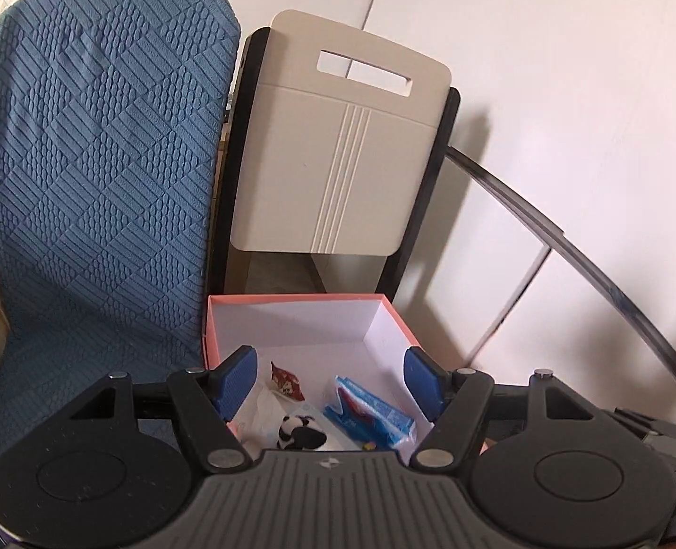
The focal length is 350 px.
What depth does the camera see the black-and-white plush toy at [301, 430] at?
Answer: About 0.376 meters.
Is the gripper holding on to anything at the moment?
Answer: No, its two fingers are spread apart with nothing gripped between them.
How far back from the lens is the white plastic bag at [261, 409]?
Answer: About 0.469 meters.
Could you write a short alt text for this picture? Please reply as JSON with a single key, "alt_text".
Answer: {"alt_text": "A robot gripper faces an open pink-rimmed box of small items, with a beige panel and blue quilted fabric behind it."}
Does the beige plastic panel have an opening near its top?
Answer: Yes, there is a slot-like opening near the top of the panel.
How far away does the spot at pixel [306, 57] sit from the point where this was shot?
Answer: About 0.394 meters.
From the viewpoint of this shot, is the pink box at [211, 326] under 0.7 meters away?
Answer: Yes.
